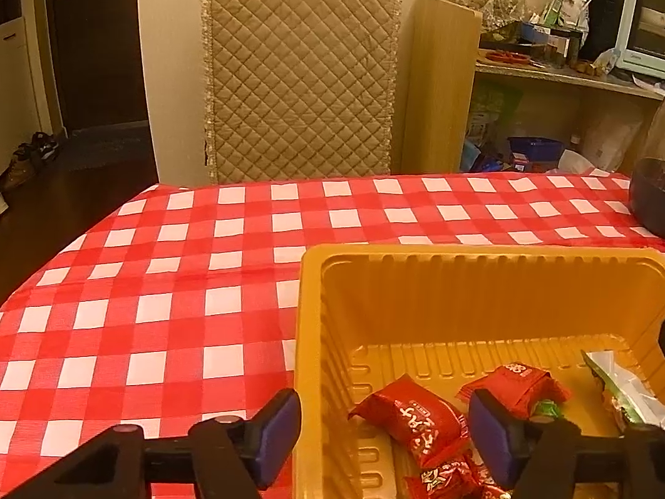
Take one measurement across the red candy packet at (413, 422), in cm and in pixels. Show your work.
True size: about 3.3 cm
Edges: (399, 442), (434, 394)
Apparent size = sqrt((434 - 399)^2 + (442 - 394)^2) = 59 px
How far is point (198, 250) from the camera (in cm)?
38.9
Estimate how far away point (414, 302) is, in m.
0.31
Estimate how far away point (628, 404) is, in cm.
26.0
